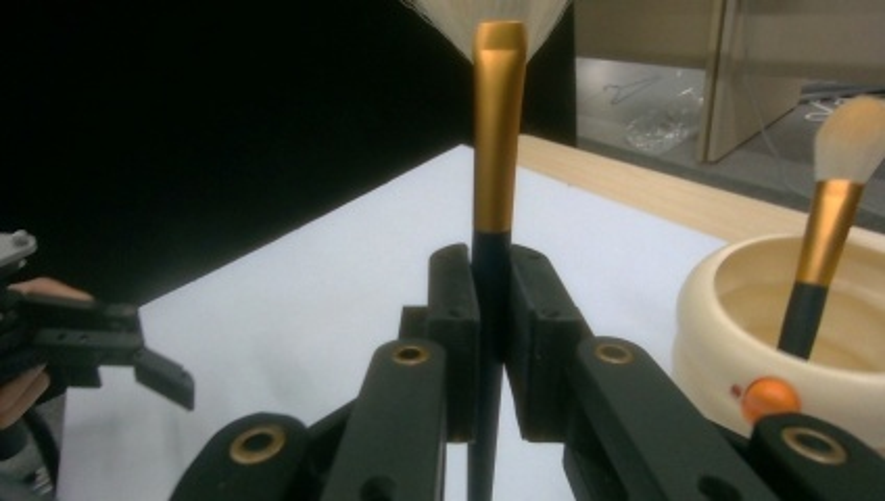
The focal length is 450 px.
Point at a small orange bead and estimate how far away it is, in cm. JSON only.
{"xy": [775, 399], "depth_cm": 15.8}
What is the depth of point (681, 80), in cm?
214.8
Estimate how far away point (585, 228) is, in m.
0.411
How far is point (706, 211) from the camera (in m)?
0.420
